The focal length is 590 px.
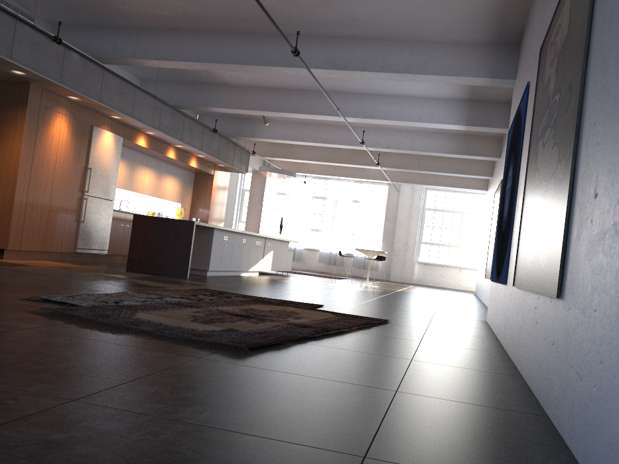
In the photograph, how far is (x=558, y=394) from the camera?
2.66 meters

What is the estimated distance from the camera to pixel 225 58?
938 centimetres

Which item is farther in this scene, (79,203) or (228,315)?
(79,203)

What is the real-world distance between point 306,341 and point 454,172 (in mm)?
13483

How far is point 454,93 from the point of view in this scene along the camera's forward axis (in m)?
10.9

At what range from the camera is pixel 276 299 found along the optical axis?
7.63 meters

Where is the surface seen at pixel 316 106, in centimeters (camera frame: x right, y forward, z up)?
(14, 1199, 256)

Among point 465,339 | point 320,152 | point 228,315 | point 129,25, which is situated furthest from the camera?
point 320,152

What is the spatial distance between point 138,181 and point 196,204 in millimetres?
2732

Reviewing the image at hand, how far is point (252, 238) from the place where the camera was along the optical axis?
13118 mm

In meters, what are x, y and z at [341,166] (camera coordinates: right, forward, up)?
(1.12, 20.67, 2.30)

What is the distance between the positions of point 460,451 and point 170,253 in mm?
8408

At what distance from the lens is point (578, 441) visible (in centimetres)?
218

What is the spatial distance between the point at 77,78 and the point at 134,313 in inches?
242

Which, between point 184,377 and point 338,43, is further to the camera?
point 338,43

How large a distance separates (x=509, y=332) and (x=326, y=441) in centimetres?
346

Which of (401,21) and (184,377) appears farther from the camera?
(401,21)

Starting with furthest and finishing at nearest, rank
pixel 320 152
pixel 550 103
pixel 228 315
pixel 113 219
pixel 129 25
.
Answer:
pixel 320 152, pixel 113 219, pixel 129 25, pixel 228 315, pixel 550 103

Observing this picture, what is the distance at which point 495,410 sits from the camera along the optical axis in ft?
9.28

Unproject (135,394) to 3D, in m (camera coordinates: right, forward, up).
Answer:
(-0.70, 2.38, -0.66)

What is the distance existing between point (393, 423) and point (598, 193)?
1.25 meters

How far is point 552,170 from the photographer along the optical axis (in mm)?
3572

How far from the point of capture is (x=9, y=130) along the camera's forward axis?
9.12 metres
